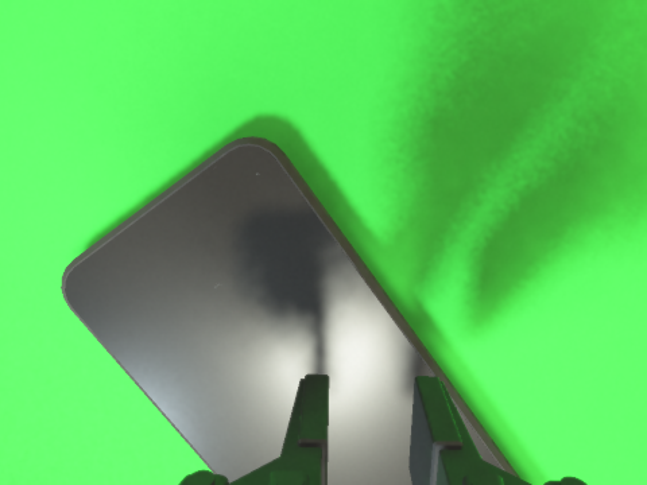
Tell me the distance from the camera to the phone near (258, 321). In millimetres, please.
147 mm, roughly.

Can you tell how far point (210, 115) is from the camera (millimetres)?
Roughly 142 mm.

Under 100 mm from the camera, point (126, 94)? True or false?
False

